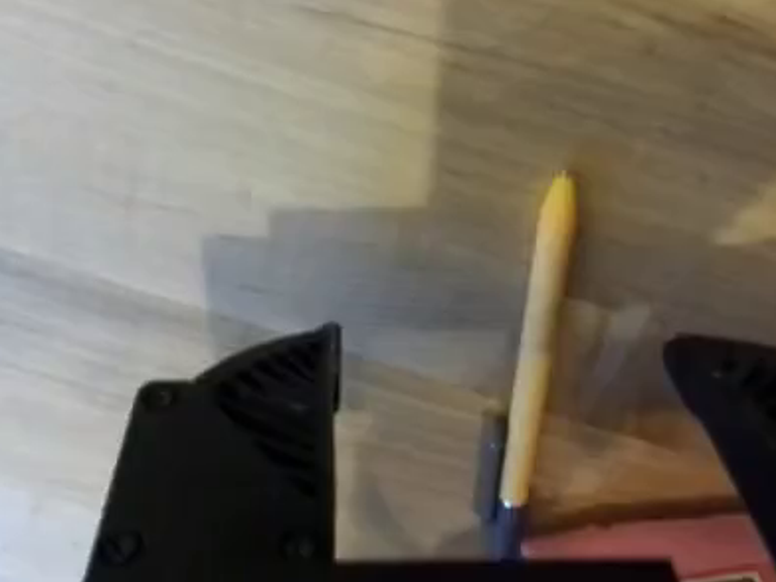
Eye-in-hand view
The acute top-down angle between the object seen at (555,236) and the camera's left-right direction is 86°.
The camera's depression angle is 69°.
